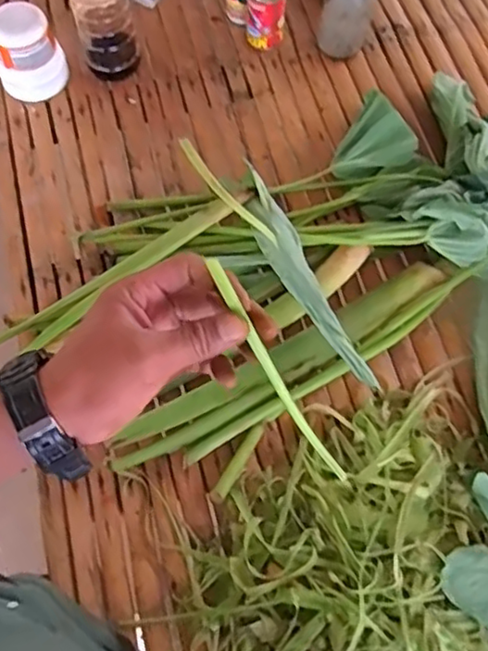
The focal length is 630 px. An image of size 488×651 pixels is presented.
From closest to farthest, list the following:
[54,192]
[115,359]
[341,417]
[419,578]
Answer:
[115,359], [419,578], [341,417], [54,192]

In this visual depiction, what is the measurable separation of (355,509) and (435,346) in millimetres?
222

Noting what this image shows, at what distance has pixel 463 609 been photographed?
0.634 metres

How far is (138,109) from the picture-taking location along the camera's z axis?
2.864 ft

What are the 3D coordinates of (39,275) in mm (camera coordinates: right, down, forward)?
(-254, -62, 771)

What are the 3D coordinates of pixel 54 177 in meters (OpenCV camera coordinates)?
(-0.258, -0.201, 0.837)

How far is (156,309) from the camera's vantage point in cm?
39.6

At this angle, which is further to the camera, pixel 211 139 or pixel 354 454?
pixel 211 139

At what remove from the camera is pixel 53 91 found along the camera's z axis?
2.854 ft

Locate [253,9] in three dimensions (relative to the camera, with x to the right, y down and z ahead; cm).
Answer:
(1.3, -43.5, 84.8)

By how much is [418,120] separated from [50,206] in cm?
50.6

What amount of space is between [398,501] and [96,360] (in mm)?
408

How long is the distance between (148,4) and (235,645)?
856 mm

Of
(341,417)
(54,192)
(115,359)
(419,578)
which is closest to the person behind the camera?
(115,359)

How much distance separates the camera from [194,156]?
80.0cm

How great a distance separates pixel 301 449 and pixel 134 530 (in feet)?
0.644

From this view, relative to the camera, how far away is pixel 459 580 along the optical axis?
64.3 cm

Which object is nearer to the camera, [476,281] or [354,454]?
[354,454]

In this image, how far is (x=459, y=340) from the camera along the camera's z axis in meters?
0.757

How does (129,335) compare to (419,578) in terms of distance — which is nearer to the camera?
(129,335)

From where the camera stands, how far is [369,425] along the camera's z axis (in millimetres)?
695

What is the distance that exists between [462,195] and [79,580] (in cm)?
58.8

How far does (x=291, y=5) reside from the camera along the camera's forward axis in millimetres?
936
